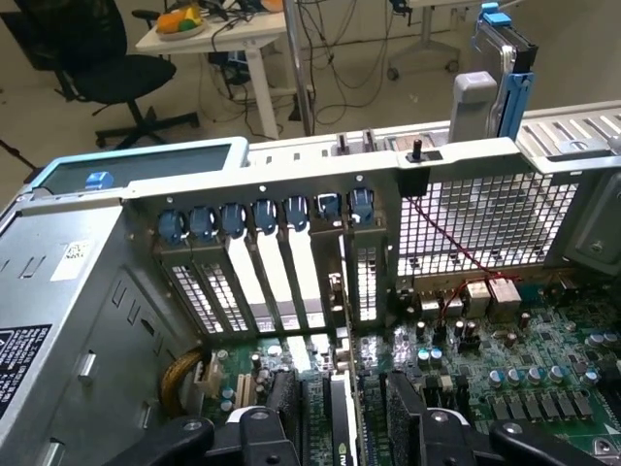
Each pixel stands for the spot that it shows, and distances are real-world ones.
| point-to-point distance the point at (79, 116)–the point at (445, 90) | 2.6 meters |
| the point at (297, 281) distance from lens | 0.3 meters |
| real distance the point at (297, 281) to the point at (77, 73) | 2.5 meters |
